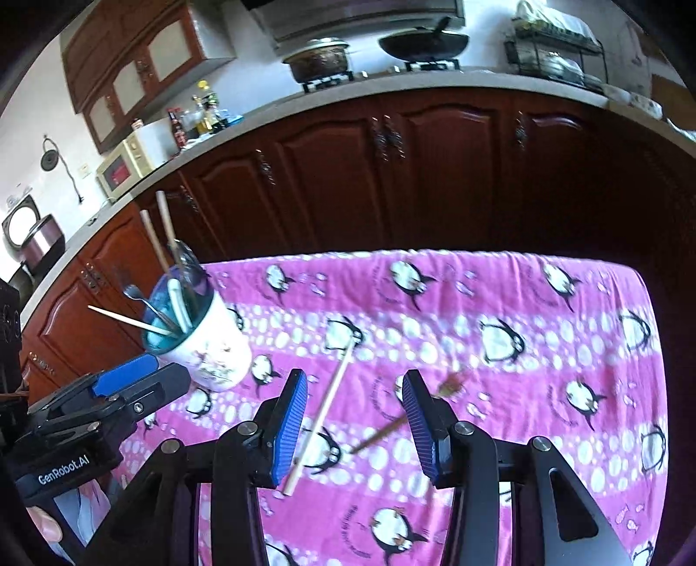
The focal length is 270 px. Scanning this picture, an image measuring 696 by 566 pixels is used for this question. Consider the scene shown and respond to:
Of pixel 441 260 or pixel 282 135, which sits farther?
pixel 282 135

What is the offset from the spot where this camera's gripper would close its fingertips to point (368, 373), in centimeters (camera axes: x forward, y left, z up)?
(16.3, -1.9, -3.4)

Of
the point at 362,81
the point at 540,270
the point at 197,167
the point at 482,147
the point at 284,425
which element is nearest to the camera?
the point at 284,425

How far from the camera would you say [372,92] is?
0.56m

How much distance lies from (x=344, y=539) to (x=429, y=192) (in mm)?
888

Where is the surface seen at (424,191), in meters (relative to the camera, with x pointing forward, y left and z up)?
(0.792, -0.239, 0.384)

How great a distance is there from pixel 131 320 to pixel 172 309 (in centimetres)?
6.9

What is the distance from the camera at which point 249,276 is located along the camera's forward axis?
0.41 meters

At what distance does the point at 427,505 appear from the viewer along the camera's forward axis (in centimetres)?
18.0

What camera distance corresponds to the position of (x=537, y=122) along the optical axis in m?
0.51

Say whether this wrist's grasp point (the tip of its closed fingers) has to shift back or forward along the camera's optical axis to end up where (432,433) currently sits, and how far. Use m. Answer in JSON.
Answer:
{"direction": "back", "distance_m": 0.054}

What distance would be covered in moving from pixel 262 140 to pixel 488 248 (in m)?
0.89

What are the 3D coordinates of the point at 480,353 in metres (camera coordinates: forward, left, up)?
(0.265, -0.140, -0.048)

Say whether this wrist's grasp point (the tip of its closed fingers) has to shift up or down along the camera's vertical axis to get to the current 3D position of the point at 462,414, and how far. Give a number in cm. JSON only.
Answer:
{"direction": "down", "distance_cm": 6.5}

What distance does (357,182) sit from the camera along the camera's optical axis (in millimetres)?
810

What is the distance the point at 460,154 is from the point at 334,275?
635mm

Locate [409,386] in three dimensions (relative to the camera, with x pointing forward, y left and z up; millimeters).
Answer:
(107, -25, -32)

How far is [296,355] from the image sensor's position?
13.12 inches

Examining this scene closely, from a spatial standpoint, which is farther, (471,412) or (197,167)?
(197,167)

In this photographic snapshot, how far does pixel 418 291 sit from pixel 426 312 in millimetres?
26

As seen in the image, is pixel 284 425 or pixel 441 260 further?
pixel 441 260

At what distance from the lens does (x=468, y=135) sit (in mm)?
613

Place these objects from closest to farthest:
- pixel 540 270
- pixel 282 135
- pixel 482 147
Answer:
pixel 540 270, pixel 482 147, pixel 282 135

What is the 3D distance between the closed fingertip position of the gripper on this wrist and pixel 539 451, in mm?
91

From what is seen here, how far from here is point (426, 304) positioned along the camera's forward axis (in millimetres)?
306

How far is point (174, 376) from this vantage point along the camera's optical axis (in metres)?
0.12

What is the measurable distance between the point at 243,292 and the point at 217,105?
99.4 cm
